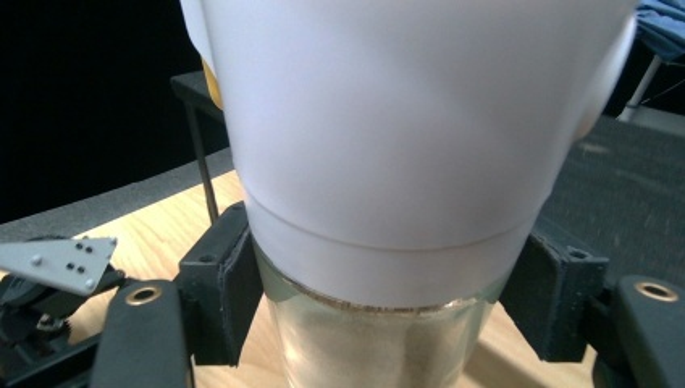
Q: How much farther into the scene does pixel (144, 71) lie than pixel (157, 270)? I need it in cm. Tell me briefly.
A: Relative to the camera, pixel (144, 71) is deeper than pixel (157, 270) by 79.5cm.
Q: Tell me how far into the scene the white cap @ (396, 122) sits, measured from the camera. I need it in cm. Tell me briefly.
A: The camera sees the white cap @ (396, 122) at a depth of 4.1cm.
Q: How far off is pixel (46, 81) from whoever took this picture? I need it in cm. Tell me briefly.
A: The range from the camera to pixel (46, 81) is 99.3cm.
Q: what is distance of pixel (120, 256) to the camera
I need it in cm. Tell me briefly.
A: From the lens, pixel (120, 256) is about 38.9cm away.
